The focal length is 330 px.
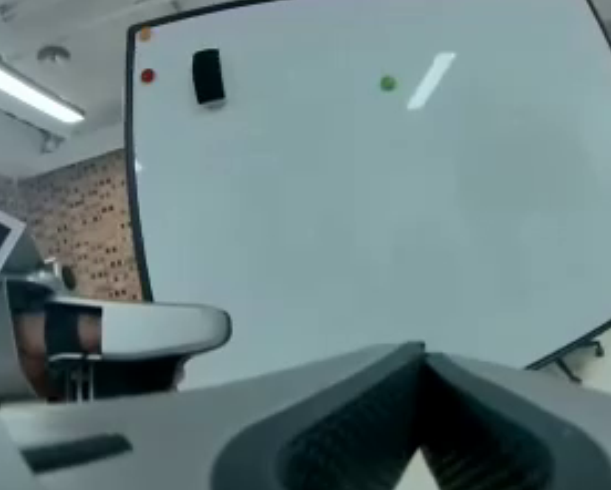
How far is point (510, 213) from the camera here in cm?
58.9

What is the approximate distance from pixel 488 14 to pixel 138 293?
3.411 m

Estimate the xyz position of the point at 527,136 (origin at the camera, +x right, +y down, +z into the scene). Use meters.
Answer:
(0.471, -0.225, 0.586)

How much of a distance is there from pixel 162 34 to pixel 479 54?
0.722 meters

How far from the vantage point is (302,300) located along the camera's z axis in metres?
0.629

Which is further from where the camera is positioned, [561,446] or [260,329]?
[260,329]

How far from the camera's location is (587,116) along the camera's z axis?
1.858ft

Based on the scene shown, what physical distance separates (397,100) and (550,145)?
365mm

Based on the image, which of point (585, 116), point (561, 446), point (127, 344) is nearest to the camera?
point (561, 446)

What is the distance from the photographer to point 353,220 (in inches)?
24.43

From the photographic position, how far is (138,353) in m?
0.196

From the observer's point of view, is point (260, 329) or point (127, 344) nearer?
point (127, 344)

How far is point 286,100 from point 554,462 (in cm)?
67.6

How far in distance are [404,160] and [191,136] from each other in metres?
0.419

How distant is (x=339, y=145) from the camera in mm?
626

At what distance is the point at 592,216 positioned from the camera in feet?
1.860

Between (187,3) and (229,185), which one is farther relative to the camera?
(187,3)

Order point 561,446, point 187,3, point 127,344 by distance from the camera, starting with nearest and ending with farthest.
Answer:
1. point 561,446
2. point 127,344
3. point 187,3

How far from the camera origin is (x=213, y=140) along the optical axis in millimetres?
652

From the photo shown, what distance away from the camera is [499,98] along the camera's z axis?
1.946ft

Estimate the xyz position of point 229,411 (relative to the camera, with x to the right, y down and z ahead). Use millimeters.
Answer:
(-21, 42, 88)

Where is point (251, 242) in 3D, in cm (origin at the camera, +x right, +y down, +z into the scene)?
(-9.8, -0.3, 64.0)

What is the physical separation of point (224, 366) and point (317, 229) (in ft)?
0.995
